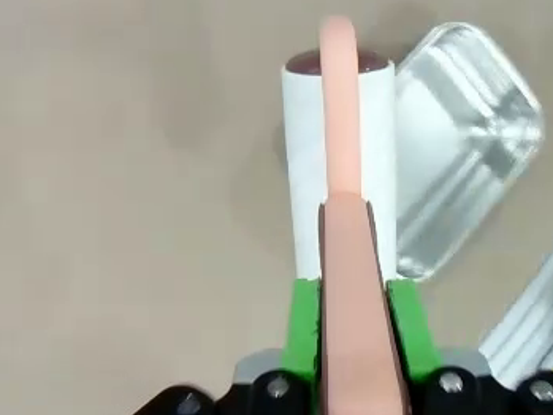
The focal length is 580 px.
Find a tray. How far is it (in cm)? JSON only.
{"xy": [469, 113], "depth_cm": 49.0}
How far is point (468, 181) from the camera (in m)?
0.481
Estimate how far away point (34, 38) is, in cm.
36.2
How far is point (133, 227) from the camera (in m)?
0.393
